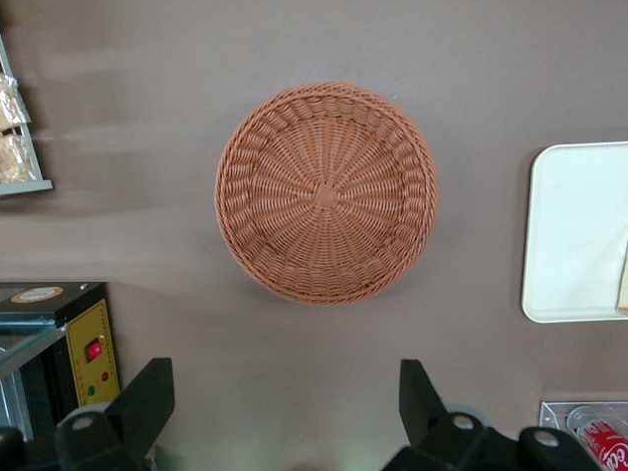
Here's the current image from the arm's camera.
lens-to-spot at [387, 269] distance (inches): 21.1
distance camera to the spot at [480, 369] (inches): 24.2
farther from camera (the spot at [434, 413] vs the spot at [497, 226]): spot at [497, 226]
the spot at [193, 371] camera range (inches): 24.9
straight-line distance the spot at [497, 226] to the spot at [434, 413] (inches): 20.2
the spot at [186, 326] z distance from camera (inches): 24.2
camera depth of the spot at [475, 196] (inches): 21.8
